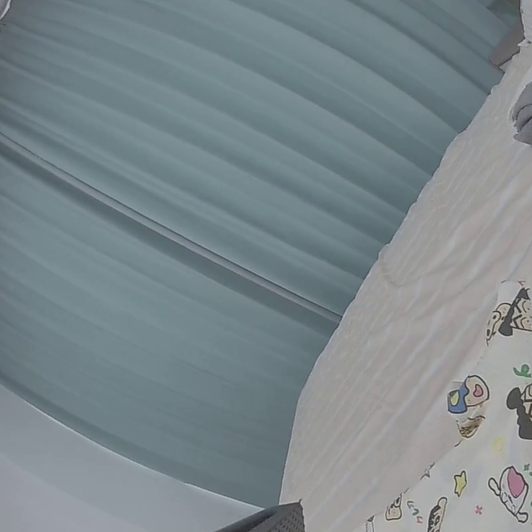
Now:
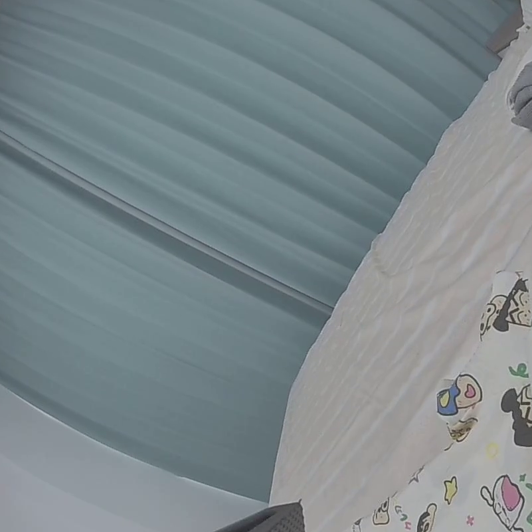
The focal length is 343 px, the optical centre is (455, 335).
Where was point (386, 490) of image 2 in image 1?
[398, 487]
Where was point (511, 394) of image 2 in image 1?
[515, 392]
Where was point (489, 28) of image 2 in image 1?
[491, 42]
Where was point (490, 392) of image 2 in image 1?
[496, 391]
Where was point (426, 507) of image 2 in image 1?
[437, 500]
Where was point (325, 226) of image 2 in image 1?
[332, 237]
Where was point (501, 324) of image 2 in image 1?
[506, 329]
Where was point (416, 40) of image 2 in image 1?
[420, 54]
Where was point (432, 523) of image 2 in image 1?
[443, 515]
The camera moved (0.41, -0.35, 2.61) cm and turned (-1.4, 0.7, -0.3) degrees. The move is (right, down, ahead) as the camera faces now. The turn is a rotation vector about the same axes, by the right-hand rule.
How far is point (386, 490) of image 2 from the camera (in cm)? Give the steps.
Match in image 1: (398, 487)
Lens distortion: too large to triangulate
Depth by eye: about 37.4 cm
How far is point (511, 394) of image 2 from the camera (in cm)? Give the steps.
Match in image 1: (515, 392)
Lens distortion: small
Corrected for the turn = (515, 392) rotated by (1.4, -0.7, 0.3) degrees = (510, 384)
Parallax in y = 384 - 394 = -10 px
Pixels from centre = 384 - 335 = 49 px
Depth = (focal length * move down - pixels from centre * move ahead) / parallax = (343 * (-0.35) - 49 * 2.61) / (-10) = (-120.05 - 127.89) / (-10) = -247.94 / (-10) = 24.8 cm
